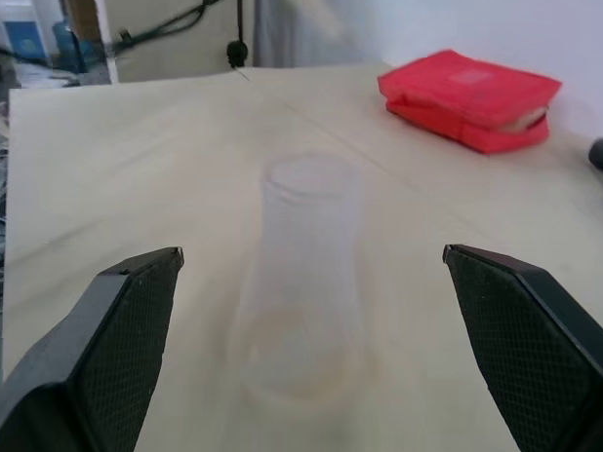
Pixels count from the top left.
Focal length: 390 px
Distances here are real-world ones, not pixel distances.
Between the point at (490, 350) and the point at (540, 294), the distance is 1.9 centimetres.
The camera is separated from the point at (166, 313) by 9.0 centimetres.
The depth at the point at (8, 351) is 24.5 centimetres.
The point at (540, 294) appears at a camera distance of 6.9 centimetres.
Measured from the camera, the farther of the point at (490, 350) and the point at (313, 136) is the point at (313, 136).
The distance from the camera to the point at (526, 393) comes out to 6.9 centimetres.
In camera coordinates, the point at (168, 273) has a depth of 9.3 centimetres.
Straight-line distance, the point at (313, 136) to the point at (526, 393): 52.4 centimetres.
